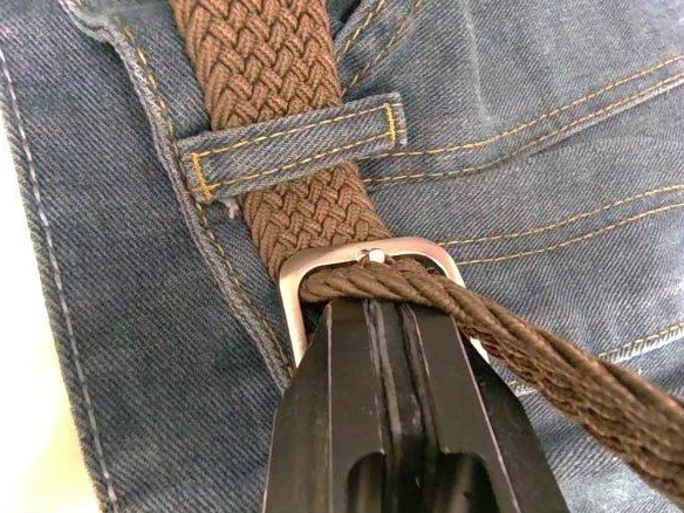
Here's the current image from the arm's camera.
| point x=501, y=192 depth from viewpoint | 4.8 inches |
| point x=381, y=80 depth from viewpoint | 4.4 inches |
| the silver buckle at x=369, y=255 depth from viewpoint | 3.5 inches |
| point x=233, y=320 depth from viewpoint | 3.9 inches |
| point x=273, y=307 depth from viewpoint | 3.9 inches |
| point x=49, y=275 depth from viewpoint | 3.8 inches |
